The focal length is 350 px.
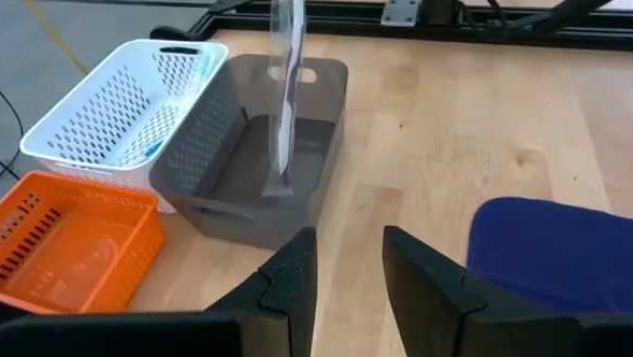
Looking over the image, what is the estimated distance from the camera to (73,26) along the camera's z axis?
2465mm

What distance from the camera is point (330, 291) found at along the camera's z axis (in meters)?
0.293

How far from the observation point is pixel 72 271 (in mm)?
324

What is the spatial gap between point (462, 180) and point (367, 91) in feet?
0.558

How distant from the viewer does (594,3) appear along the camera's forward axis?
426mm

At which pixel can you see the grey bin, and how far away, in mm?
(253, 168), 385 mm

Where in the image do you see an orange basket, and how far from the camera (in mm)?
(55, 239), 345 mm

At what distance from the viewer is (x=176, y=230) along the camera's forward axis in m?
0.345

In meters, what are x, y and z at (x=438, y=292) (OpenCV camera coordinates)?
(0.024, 0.022, 0.068)

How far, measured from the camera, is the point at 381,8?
0.543 metres

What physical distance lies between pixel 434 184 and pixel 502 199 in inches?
2.48

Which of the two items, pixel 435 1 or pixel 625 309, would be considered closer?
pixel 625 309

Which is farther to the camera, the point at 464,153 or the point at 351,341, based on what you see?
the point at 464,153

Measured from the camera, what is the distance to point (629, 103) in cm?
39.2

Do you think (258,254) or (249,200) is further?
(249,200)

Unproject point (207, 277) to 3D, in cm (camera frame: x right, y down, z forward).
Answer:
(-9.7, 8.9, 31.1)

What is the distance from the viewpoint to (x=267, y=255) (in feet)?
1.048

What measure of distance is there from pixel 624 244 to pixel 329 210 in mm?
252

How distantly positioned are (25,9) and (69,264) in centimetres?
346.4

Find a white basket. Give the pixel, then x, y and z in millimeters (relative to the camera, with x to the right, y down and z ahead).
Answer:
(131, 105), at (-231, -92, 431)
